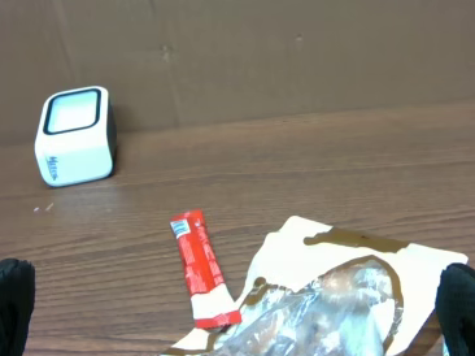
tip-to-red snack bar offset	0.02 m left, 0.18 m down, 0.15 m forward
